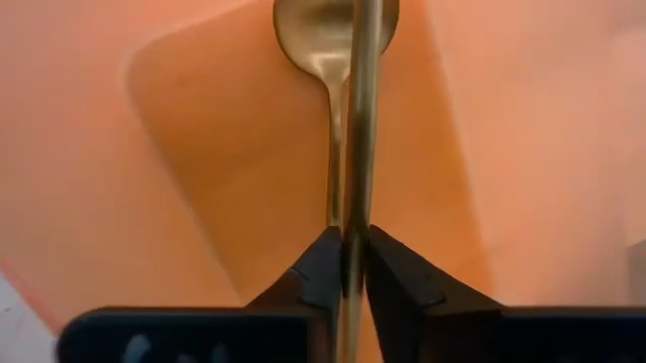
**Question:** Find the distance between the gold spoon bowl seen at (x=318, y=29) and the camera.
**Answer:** Estimated at 10.6 cm.

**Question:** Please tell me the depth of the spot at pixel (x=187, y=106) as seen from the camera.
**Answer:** I'd say 11.0 cm.

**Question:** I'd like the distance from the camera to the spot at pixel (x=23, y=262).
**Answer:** It's 11.3 cm away.

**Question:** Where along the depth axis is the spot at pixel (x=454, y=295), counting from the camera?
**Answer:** It's roughly 6.1 cm from the lens.

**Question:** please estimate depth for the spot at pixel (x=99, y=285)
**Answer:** It's 12.0 cm away.

